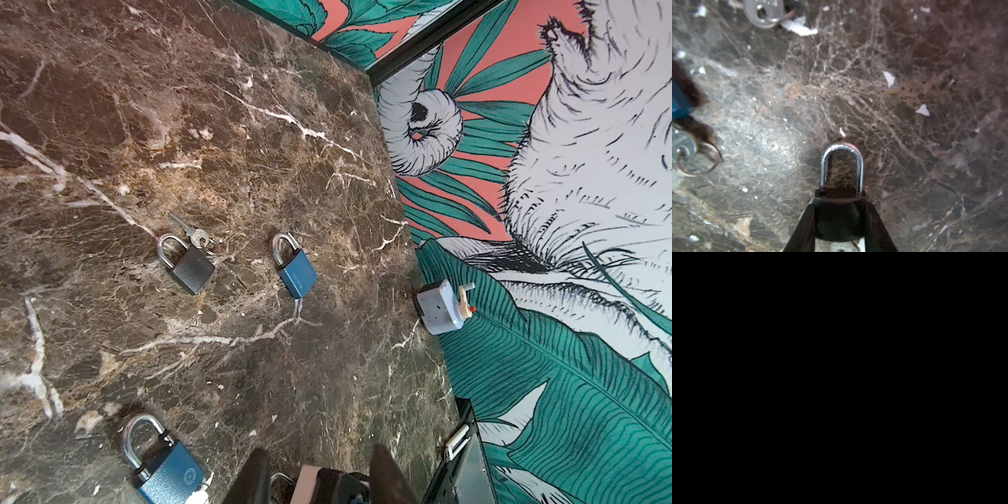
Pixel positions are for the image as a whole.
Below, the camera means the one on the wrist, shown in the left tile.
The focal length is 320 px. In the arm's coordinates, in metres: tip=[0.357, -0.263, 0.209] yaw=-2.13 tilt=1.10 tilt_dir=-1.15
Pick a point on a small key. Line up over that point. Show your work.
Small key: pixel (191, 234)
Where the gripper would land: (94, 436)
Offset right in the image ≈ 0.042 m
Offset up in the image ≈ 0.153 m
Image right, in the arm's axes = (cos(yaw), sin(yaw)) = (cos(-2.13), sin(-2.13)) = (-0.531, -0.848)
Image up, in the arm's axes = (-sin(yaw), cos(yaw)) = (0.848, -0.531)
Move = offset right × image right + offset up × image up = 0.042 × (-0.531, -0.848) + 0.153 × (0.848, -0.531) = (0.107, -0.117) m
Target = tip + move = (0.357, -0.263) + (0.107, -0.117) = (0.464, -0.380) m
Distance to move = √(0.107² + (-0.117)²) = 0.159 m
Already lined up (within 0.02 m)? 0.159 ≥ 0.02, so no
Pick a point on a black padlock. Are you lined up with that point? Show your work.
Black padlock: pixel (191, 269)
Where the gripper would land: (94, 436)
Offset right in the image ≈ 0.043 m
Offset up in the image ≈ 0.120 m
Image right, in the arm's axes = (cos(yaw), sin(yaw)) = (cos(-2.13), sin(-2.13)) = (-0.531, -0.848)
Image up, in the arm's axes = (-sin(yaw), cos(yaw)) = (0.848, -0.531)
Move = offset right × image right + offset up × image up = 0.043 × (-0.531, -0.848) + 0.120 × (0.848, -0.531) = (0.079, -0.100) m
Target = tip + move = (0.357, -0.263) + (0.079, -0.100) = (0.436, -0.363) m
Distance to move = √(0.079² + (-0.100)²) = 0.127 m
Lined up (within 0.02 m)? 0.127 ≥ 0.02, so no
